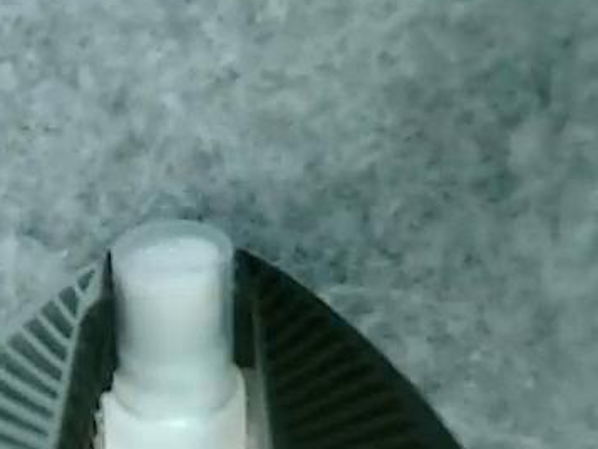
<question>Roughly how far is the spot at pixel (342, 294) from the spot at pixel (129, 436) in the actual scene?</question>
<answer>about 5.0 cm</answer>
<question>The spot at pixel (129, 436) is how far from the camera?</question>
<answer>about 12.9 cm</answer>
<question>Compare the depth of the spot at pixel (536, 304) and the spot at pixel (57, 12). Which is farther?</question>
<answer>the spot at pixel (536, 304)</answer>
